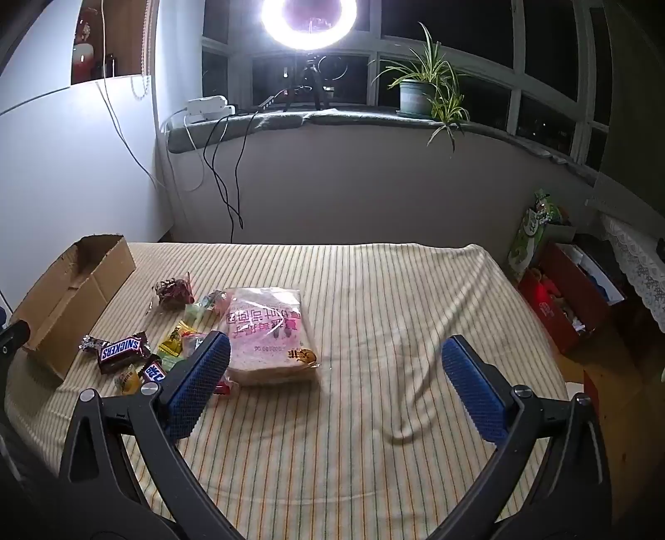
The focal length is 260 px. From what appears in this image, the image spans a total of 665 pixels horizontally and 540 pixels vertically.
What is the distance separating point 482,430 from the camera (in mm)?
61

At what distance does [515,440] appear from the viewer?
41 millimetres

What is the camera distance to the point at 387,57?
980 millimetres

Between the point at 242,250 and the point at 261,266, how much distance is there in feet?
0.189

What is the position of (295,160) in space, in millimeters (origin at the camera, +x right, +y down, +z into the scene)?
(-99, -266, 625)

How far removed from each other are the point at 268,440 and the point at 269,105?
72.9cm

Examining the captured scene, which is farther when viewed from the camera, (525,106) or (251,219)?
(525,106)

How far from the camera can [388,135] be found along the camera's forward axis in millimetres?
582

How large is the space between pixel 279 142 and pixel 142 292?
483mm

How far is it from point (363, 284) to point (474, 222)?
570mm

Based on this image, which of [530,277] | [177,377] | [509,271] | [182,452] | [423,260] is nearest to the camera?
[177,377]

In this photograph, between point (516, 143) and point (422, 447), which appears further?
point (516, 143)

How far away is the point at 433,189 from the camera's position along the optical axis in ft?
2.153

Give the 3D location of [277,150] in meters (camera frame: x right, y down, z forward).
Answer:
(-0.146, -0.291, 0.609)

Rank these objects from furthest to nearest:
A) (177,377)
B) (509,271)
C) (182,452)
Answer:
(509,271), (182,452), (177,377)

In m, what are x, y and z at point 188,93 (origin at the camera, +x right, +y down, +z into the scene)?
(-0.519, -0.605, 0.655)

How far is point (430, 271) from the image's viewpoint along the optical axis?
35.4cm

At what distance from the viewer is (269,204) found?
695mm

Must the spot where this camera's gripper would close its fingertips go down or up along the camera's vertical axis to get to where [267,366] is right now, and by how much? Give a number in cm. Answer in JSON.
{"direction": "down", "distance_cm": 5.0}

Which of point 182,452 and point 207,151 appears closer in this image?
point 182,452

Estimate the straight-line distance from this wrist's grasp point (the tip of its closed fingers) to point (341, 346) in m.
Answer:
0.137

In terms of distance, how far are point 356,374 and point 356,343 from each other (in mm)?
38

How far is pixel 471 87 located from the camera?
3.395ft

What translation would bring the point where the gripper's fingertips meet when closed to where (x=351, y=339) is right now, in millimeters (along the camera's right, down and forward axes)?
(18, 45, 134)

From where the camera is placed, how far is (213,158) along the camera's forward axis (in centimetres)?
61.7

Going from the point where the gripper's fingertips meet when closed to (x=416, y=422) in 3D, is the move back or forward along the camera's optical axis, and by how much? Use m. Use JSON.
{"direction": "forward", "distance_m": 0.053}

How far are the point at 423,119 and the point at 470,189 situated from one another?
0.245 meters
